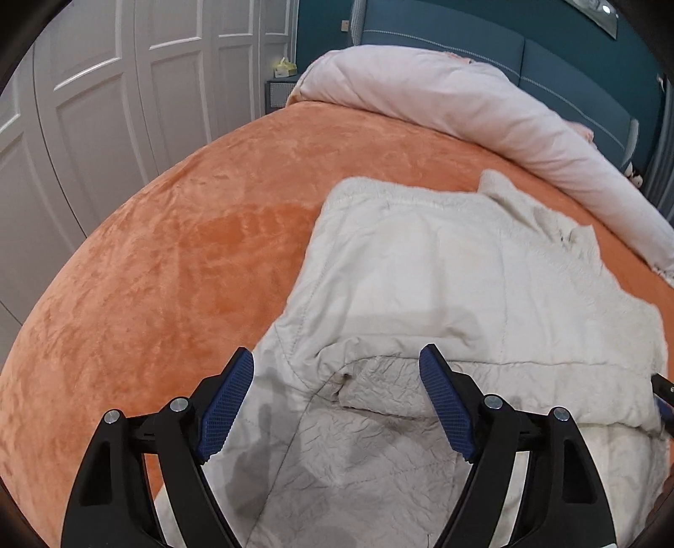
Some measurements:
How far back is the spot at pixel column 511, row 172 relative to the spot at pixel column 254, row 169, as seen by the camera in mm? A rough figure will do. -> 141 millimeters.
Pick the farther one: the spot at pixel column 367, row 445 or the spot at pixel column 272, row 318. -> The spot at pixel column 272, row 318.
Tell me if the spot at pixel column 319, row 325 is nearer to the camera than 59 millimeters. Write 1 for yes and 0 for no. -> 0
